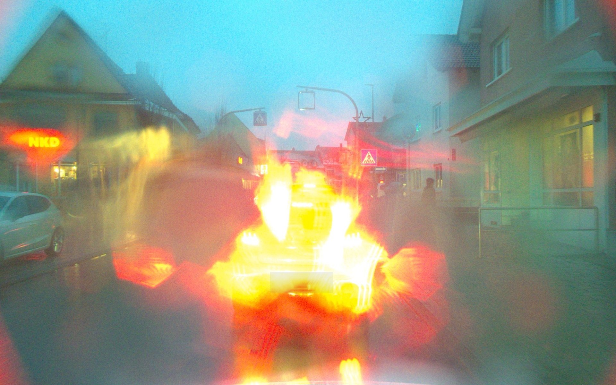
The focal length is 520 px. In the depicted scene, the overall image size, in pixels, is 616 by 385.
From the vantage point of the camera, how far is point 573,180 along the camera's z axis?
39.1 ft

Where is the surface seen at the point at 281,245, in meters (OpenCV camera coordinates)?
(-0.37, 0.61, 5.95)

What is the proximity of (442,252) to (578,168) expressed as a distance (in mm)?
3600

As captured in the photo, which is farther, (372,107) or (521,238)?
(372,107)

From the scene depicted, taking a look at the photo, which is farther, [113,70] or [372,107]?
[113,70]

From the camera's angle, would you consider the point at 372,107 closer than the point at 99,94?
Yes

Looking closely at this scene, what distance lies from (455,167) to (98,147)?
24.7 metres

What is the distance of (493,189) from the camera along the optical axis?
17.9 metres

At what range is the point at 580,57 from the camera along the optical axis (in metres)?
10.4

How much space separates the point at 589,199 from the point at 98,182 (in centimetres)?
3200

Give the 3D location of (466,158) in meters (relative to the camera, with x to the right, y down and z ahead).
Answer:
(6.86, -1.33, 23.22)

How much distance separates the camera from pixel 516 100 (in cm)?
1223

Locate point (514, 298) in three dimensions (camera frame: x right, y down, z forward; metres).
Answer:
(2.66, 1.37, 6.85)

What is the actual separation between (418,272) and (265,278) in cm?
413

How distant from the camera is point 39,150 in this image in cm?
3532

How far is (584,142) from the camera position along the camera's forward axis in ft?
36.8

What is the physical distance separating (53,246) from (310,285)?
8.25m

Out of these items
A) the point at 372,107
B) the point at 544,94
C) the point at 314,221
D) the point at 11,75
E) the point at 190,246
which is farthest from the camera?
the point at 11,75

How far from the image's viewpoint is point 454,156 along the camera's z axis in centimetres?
2317

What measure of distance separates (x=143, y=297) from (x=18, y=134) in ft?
109

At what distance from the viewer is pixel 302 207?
630 centimetres

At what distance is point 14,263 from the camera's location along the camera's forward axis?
1033 centimetres

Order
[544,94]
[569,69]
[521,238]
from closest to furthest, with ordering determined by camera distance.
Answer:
[569,69] < [544,94] < [521,238]
